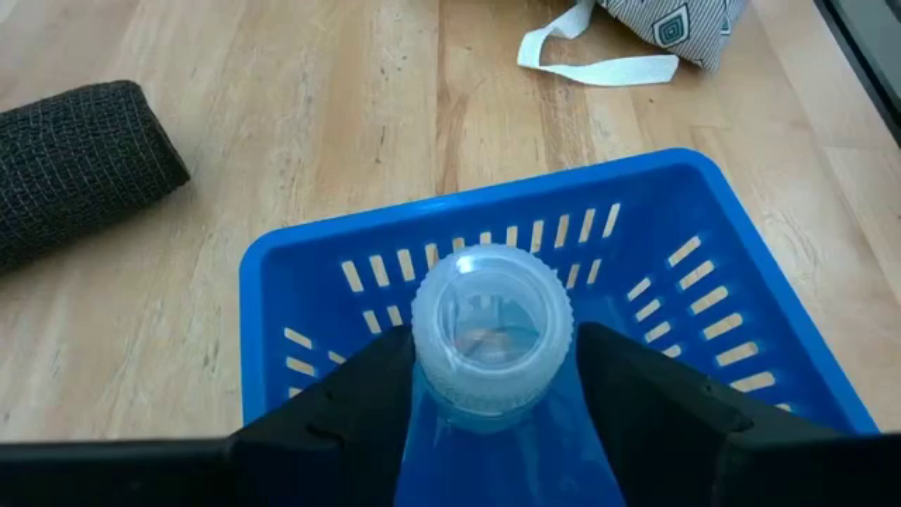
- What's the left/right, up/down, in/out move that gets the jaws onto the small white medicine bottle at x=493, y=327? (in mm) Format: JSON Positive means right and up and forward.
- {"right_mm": -2, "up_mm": 8, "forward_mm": -9}
